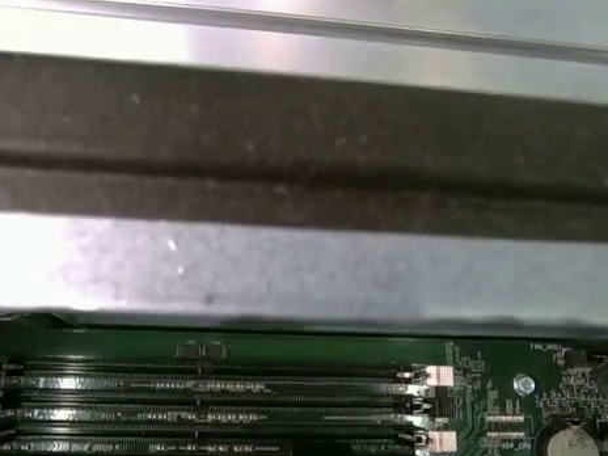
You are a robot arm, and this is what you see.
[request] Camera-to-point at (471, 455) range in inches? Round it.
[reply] 7 inches
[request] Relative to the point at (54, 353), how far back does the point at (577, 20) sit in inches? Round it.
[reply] 4 inches
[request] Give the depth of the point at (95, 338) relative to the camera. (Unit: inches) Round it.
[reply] 7 inches
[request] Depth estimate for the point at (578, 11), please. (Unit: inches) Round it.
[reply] 11 inches
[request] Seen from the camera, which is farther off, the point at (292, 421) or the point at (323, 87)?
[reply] the point at (292, 421)
